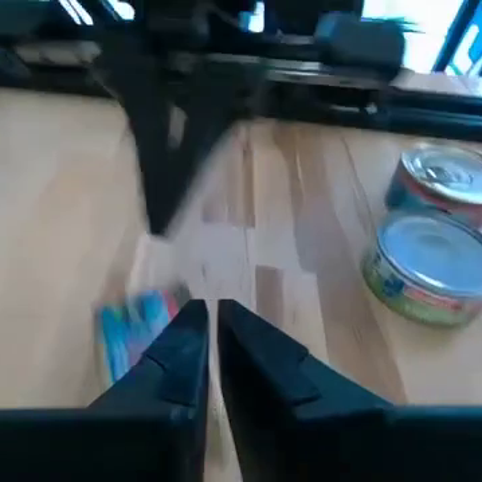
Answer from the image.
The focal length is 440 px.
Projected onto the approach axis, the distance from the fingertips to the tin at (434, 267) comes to 0.16 meters.
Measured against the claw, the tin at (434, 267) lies right.
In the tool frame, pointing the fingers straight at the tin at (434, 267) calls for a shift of 0.16 meters right and 0.06 meters down.
